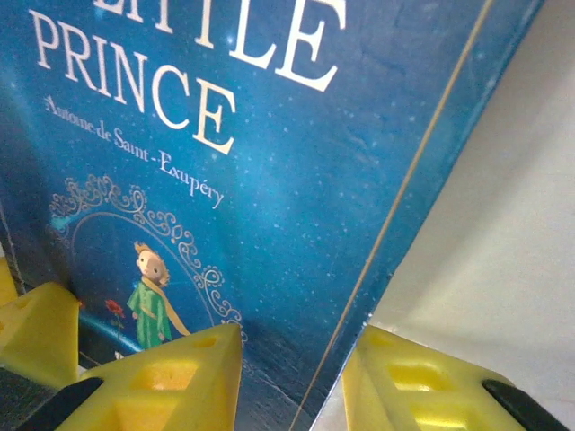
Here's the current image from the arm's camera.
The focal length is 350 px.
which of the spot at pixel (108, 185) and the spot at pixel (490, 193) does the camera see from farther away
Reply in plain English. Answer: Between the spot at pixel (490, 193) and the spot at pixel (108, 185), the one that lies farther from the camera is the spot at pixel (108, 185).
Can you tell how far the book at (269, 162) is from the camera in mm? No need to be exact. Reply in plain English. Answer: The book at (269, 162) appears at a camera distance of 71 millimetres.
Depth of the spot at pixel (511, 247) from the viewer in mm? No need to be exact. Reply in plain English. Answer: The camera sees the spot at pixel (511, 247) at a depth of 71 millimetres.
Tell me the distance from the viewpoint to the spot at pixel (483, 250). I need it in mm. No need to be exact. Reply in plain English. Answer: The camera sees the spot at pixel (483, 250) at a depth of 73 millimetres.
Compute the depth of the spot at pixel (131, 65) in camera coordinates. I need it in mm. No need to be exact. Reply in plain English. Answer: In camera coordinates, the spot at pixel (131, 65) has a depth of 77 millimetres.
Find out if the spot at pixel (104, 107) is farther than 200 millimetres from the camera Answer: no
